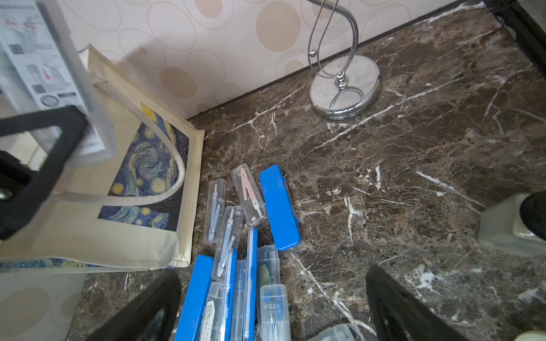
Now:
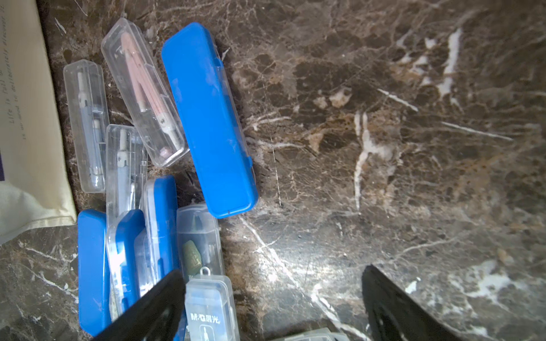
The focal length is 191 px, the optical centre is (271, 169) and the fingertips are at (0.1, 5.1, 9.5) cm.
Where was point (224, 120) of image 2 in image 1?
[286, 201]
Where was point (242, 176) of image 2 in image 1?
[294, 227]
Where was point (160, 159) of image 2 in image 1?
[251, 222]
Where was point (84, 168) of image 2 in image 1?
[206, 229]
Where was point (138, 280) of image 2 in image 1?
[236, 283]
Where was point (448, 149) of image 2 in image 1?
[386, 210]
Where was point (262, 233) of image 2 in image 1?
[303, 261]
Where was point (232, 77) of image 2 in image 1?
[288, 184]
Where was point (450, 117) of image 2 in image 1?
[383, 197]
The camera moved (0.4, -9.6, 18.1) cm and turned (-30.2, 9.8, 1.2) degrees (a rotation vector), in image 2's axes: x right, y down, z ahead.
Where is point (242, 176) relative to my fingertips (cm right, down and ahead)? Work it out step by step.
In image 1: (294, 227)
Lens distortion: small, but non-square pixels can throw off triangulation
Depth ≈ 16.1 cm
Right of the camera = (x - centre x) * depth / focal length = (242 - 271) * 16.1 / 191 = -2.4 cm
Down from the camera = (y - centre y) * depth / focal length = (176 - 169) * 16.1 / 191 = 0.6 cm
Offset = (right, down, depth) - fingertips = (-2.4, 0.6, 16.1) - (0.1, 5.1, 9.5) = (-2.5, -4.5, 6.6) cm
If I closed now, would that point be between the fingertips? no
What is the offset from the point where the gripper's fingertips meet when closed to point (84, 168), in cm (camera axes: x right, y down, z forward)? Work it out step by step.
In image 1: (206, 229)
Lens distortion: small
With the camera's turn undone = (206, 229) rotated by (30.2, -9.8, -1.2) degrees = (169, 128)
Shift in x = 169 - 84 = 85 px
Pixels from centre = 169 - 271 = -102 px
Depth = (focal length * move right - pixels from centre * move ahead) / shift = (191 * 0.4 - (-102) * 18.1) / 85 = (76.4 - (-1846.2)) / 85 = 1922.6 / 85 = 22.6 cm
Right of the camera ≈ -22.3 cm
Down from the camera ≈ -0.1 cm
Offset = (right, down, depth) - fingertips = (-22.3, -0.1, 22.6) - (0.1, 5.1, 9.5) = (-22.4, -5.2, 13.1) cm
If I closed now, would that point be between the fingertips? no
